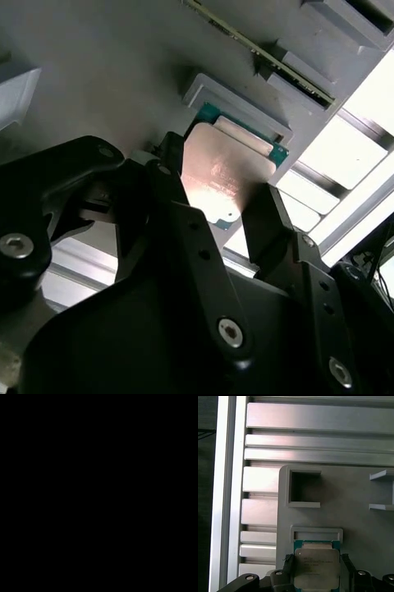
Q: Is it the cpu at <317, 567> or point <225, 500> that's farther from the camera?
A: point <225, 500>
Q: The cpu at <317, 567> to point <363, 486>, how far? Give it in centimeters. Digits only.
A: 10.5
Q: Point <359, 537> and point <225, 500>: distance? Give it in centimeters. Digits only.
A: 16.8
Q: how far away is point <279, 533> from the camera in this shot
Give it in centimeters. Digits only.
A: 19.1
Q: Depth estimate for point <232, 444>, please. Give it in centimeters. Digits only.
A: 20.8
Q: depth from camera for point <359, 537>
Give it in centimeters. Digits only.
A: 18.5
